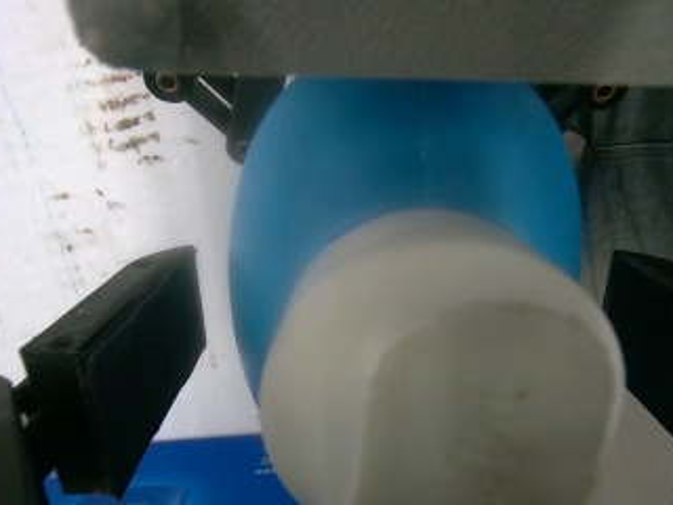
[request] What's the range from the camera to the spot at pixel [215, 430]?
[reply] 324 millimetres
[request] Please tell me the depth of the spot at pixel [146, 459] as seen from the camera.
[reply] 309 millimetres
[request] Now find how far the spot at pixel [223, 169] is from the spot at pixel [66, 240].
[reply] 109 millimetres
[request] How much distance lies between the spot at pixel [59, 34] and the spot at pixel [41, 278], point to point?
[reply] 145 millimetres
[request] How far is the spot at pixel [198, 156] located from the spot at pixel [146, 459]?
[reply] 205 millimetres
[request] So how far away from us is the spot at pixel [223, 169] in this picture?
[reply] 266 millimetres
